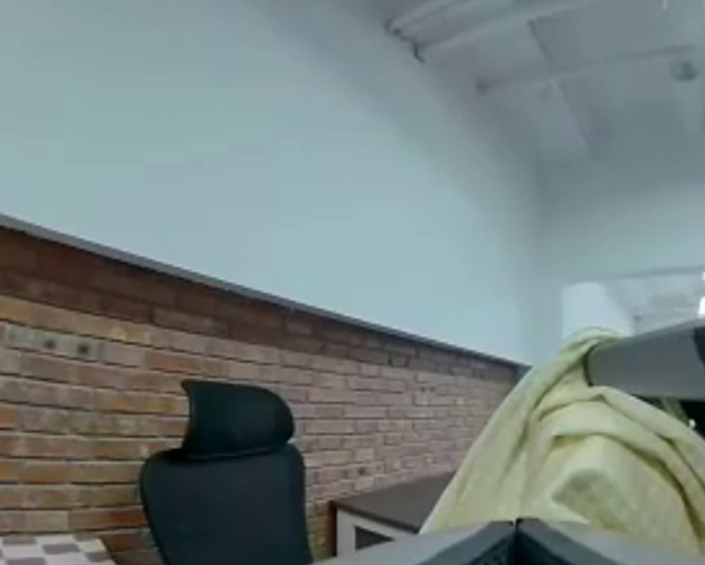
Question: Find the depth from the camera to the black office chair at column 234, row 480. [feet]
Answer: 3

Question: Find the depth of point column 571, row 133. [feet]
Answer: 8

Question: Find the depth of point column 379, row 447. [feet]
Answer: 5

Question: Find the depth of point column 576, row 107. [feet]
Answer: 8

